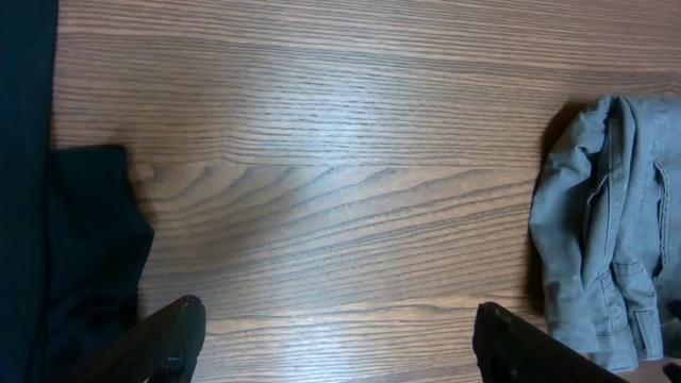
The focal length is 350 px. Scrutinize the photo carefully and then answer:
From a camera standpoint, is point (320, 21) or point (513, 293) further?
point (513, 293)

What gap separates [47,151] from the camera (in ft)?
0.742

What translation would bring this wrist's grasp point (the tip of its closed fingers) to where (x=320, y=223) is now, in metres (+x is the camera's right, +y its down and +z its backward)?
(-0.016, -0.008, -0.189)

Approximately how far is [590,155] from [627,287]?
4.99 inches

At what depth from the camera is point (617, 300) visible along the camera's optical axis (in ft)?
1.038

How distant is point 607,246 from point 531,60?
18.0cm

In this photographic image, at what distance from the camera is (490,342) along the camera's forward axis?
0.283ft

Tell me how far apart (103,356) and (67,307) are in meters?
0.232

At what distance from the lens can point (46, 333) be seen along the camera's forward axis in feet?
0.776

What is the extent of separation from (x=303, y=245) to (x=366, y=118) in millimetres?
115

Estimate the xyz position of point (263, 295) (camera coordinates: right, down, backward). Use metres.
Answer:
(-0.064, 0.083, -0.280)

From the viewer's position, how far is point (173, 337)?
0.257 ft

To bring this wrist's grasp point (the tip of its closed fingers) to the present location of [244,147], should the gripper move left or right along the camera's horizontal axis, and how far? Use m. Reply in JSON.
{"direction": "left", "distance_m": 0.073}

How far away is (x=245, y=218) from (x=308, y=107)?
3.89 inches

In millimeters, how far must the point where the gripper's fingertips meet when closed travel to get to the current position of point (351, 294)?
211

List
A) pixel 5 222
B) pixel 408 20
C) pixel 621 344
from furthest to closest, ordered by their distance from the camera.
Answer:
pixel 621 344
pixel 408 20
pixel 5 222

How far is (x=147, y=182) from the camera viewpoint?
24.8 cm

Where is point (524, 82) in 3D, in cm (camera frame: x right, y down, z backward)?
(16.5, -10.0, -31.2)

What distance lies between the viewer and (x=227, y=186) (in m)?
0.262

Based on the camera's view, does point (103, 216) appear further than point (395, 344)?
No

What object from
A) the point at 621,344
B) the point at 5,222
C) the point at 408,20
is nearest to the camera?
the point at 5,222

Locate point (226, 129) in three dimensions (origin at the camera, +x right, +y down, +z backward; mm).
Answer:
(-86, -47, -257)

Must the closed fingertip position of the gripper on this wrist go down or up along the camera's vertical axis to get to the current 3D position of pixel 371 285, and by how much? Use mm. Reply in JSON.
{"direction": "down", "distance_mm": 48}

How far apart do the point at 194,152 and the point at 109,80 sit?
0.072 m

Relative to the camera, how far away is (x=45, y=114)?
22.4 cm

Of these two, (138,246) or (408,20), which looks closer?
(138,246)

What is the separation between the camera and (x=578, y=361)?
6.2cm
